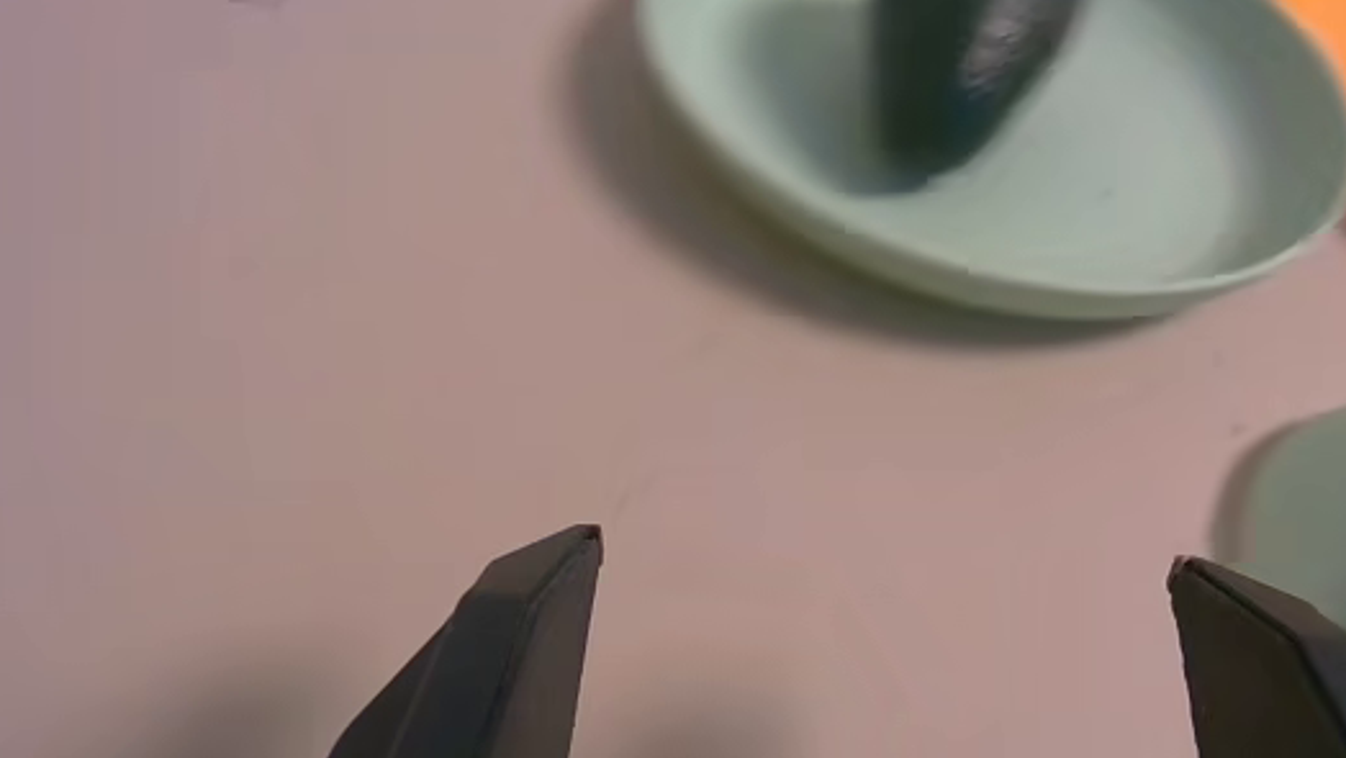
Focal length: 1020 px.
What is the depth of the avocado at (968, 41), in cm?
26.6
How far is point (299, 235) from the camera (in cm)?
24.4
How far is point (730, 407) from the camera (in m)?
0.232
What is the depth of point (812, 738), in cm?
18.9
